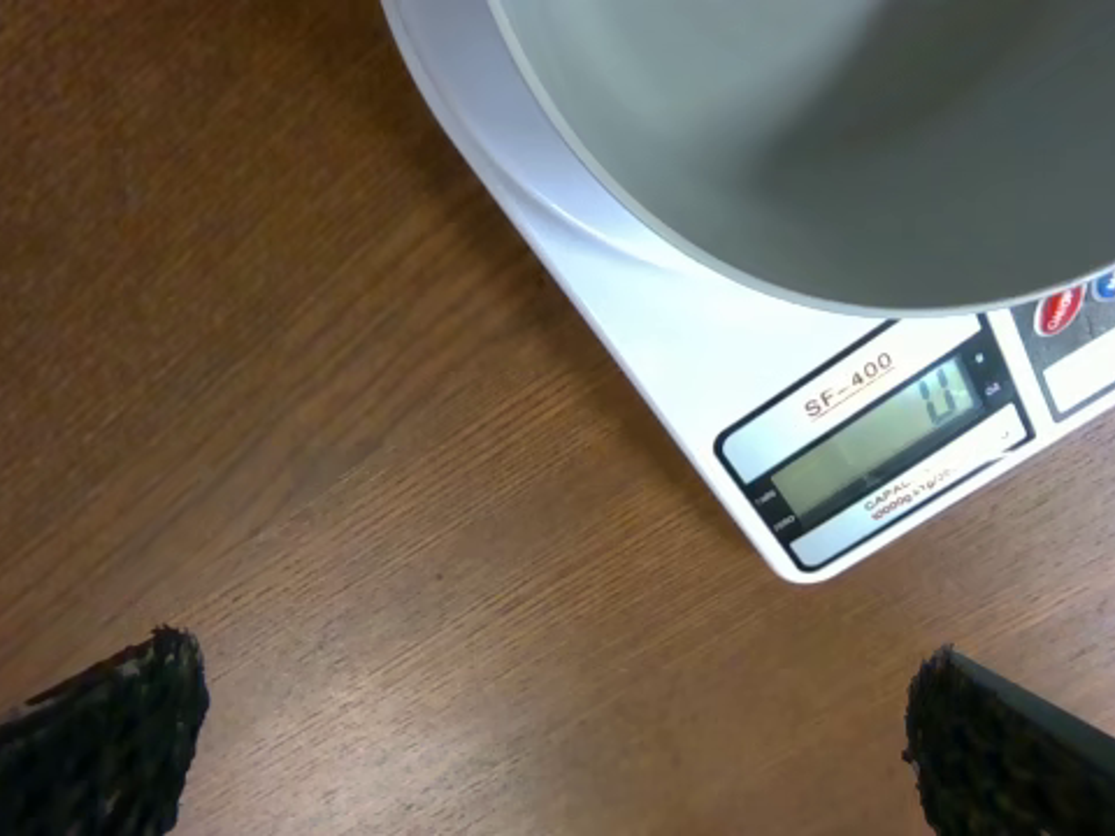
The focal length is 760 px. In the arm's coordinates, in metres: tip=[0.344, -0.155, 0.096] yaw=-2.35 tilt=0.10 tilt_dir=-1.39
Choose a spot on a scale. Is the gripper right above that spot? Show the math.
Scale: at (844, 419)
Where the gripper would land: (543, 401)
Gap right in the picture ≈ 0.071 m
Gap up in the picture ≈ 0.002 m
Picture right, in the arm's axes = (cos(yaw), sin(yaw)) = (cos(-2.35), sin(-2.35)) = (-0.703, -0.711)
Picture up, in the arm's axes = (-sin(yaw), cos(yaw)) = (0.711, -0.703)
Move = gap right · picture right + gap up · picture up = 0.071 · (-0.703, -0.711) + 0.002 · (0.711, -0.703) = (-0.048, -0.052) m
Target = tip + move = (0.344, -0.155) + (-0.048, -0.052) = (0.296, -0.207) m
Length of the move = √((-0.048)² + (-0.052)²) = 0.071 m
Lined up (within 0.02 m)? 0.071 ≥ 0.02, so no
